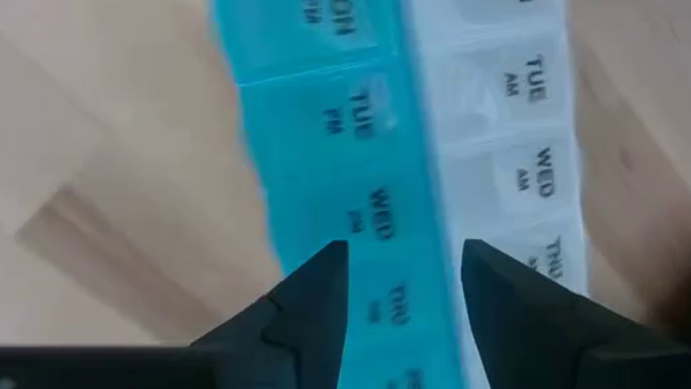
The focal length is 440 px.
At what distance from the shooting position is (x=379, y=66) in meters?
0.104

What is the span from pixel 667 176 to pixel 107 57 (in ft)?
0.638

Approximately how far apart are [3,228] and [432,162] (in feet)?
0.410

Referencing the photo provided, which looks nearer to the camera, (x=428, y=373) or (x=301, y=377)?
(x=301, y=377)

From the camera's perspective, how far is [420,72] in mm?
105

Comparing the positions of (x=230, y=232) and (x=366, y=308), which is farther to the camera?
(x=230, y=232)

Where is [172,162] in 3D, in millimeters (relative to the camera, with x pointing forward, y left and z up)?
(133, 52, 10)

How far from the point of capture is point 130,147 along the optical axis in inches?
5.15

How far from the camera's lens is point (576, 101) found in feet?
0.480

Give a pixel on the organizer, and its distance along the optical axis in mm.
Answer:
(377, 138), 108 mm

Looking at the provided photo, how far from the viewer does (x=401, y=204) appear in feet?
0.368

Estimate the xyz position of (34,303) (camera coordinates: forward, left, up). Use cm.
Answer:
(13.7, 9.5, -3.3)

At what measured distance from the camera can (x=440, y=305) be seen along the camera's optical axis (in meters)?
0.120

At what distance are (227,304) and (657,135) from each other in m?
0.164

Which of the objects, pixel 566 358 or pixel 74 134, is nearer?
pixel 566 358

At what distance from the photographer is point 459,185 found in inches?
4.47

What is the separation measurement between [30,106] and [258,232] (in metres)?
0.073

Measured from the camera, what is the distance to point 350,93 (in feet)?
0.342
